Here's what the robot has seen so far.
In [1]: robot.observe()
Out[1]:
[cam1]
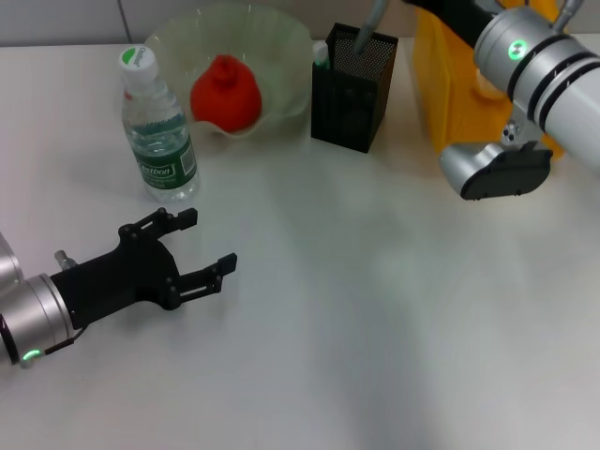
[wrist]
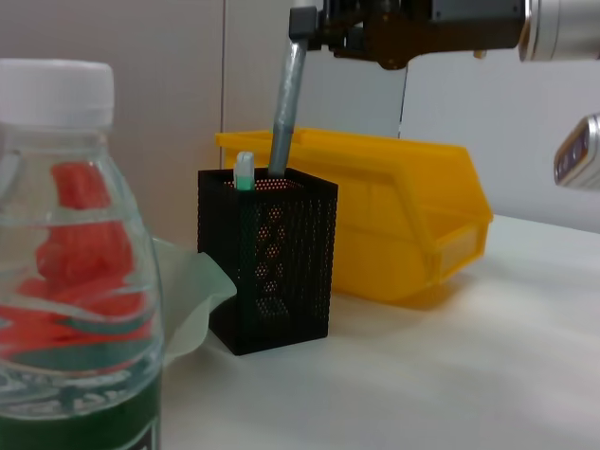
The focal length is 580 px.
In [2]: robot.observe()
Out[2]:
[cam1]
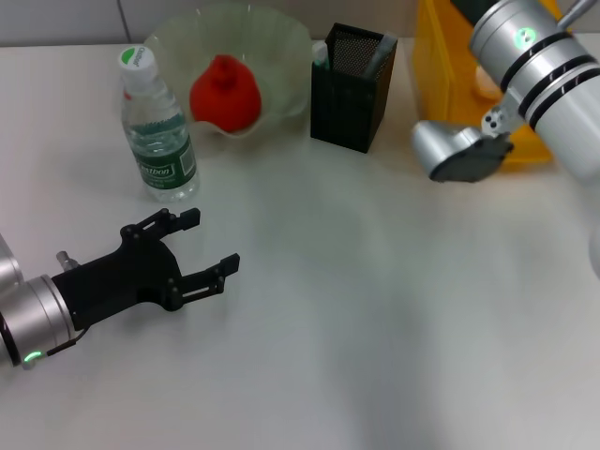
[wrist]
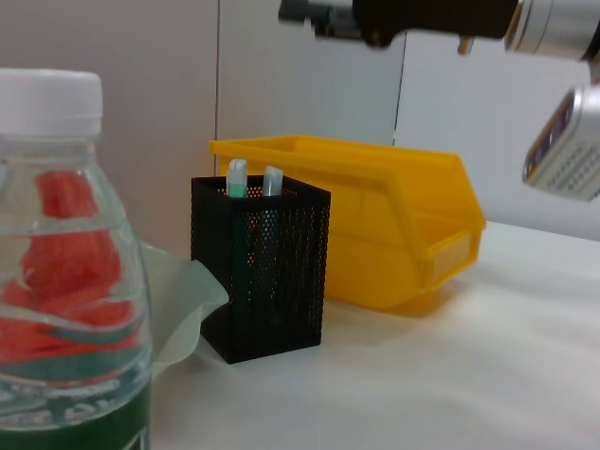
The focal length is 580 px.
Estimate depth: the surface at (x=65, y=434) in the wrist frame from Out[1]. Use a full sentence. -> From the lens, the surface at (x=65, y=434) in the wrist frame from Out[1] is about 0.162 meters away.
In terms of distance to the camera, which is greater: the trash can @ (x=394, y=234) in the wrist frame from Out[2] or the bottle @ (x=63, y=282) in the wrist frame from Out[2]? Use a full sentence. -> Seen from the camera, of the trash can @ (x=394, y=234) in the wrist frame from Out[2] and the bottle @ (x=63, y=282) in the wrist frame from Out[2] the further one is the trash can.
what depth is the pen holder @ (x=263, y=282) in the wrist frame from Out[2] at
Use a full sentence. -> Looking through the camera, the pen holder @ (x=263, y=282) in the wrist frame from Out[2] is about 0.366 meters away.
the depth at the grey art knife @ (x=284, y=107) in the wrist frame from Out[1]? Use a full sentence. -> The camera is separated from the grey art knife @ (x=284, y=107) in the wrist frame from Out[1] by 0.402 meters.
